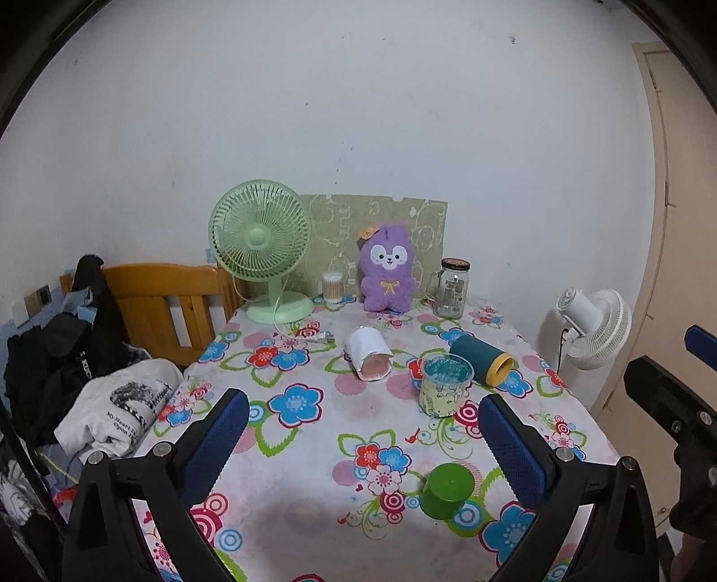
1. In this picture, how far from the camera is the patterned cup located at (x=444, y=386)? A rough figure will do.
34 cm
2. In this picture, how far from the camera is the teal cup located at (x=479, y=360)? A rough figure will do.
43 cm
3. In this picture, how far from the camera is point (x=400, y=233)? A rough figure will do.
70 cm
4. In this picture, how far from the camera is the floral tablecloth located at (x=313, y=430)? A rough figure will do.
35 cm
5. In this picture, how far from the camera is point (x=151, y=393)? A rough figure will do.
49 cm
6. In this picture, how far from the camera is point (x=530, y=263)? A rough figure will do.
78 cm
